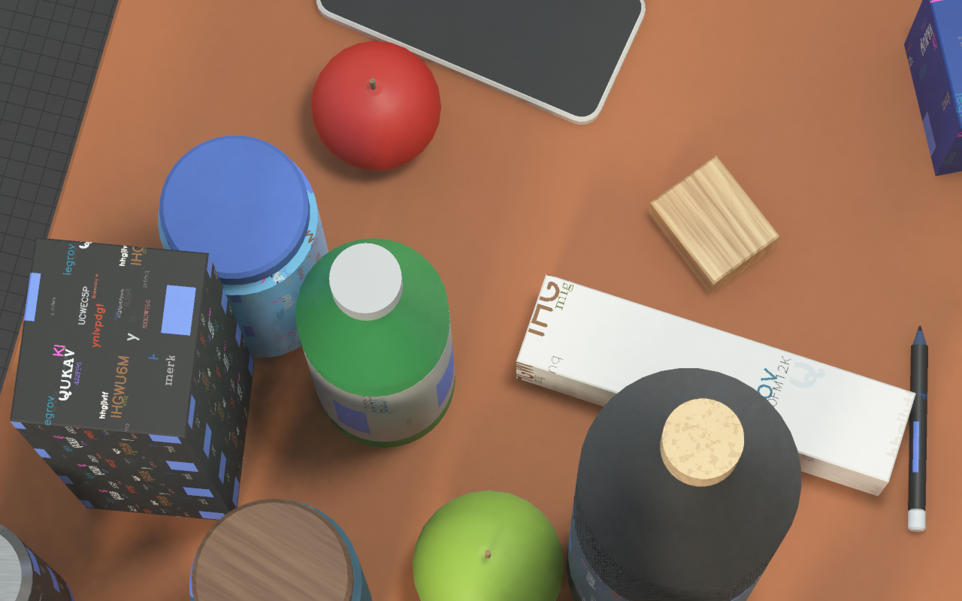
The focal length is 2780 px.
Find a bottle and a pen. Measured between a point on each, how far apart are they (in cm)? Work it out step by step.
Bottle: at (681, 491), depth ≈ 104.1 cm
Pen: at (918, 434), depth ≈ 132.6 cm
Difference across the image ≈ 13.4 cm
Depth difference = 132.6 − 104.1 = 28.5 cm
Total distance = √(difference across the image² + depth difference²) = √(13.4² + 28.5²) = 31.5 cm
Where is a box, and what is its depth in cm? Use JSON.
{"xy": [646, 340], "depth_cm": 130.6}
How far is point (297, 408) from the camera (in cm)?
134.0
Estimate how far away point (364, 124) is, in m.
1.318
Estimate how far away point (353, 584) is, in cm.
118.6
